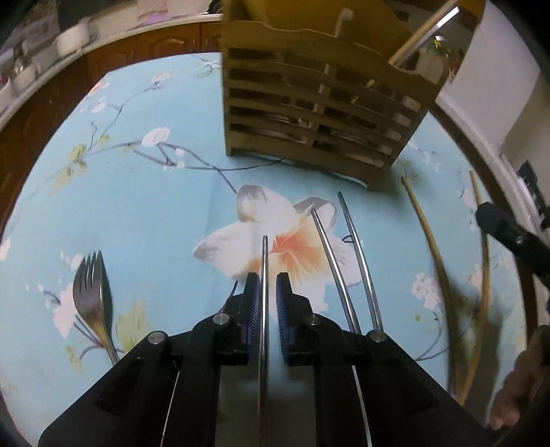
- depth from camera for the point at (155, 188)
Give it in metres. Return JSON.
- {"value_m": 0.152}
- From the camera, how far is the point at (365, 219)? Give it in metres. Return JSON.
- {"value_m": 0.162}
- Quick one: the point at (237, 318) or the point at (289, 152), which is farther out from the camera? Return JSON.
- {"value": "point at (289, 152)"}
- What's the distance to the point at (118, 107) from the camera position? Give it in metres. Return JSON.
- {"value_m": 0.214}
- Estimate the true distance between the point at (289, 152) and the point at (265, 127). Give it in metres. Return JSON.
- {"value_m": 0.030}
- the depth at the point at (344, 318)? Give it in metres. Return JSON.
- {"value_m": 0.121}
